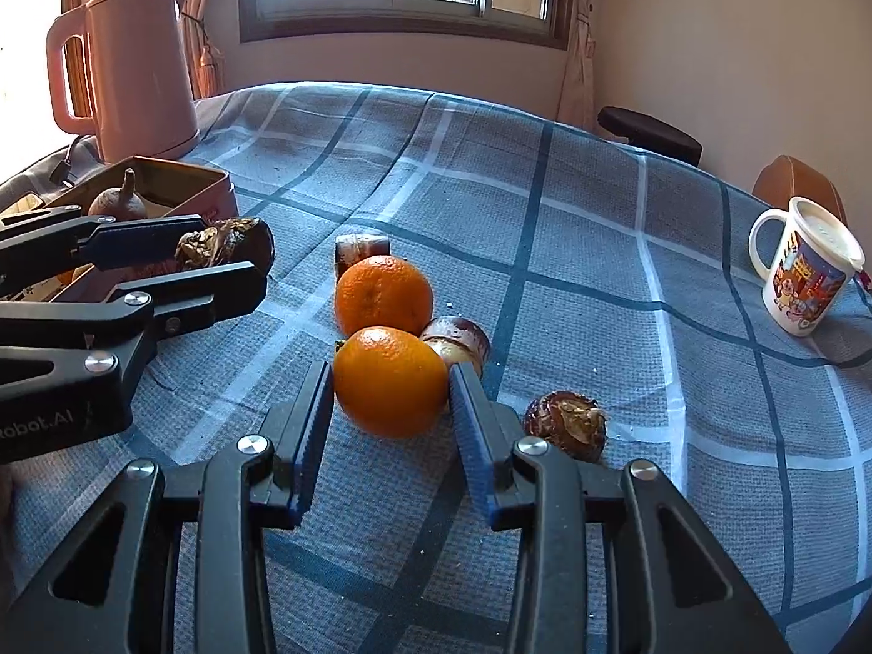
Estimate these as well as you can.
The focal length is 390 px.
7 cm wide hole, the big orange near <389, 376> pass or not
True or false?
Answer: True.
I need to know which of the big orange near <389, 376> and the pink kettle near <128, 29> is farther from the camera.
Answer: The pink kettle.
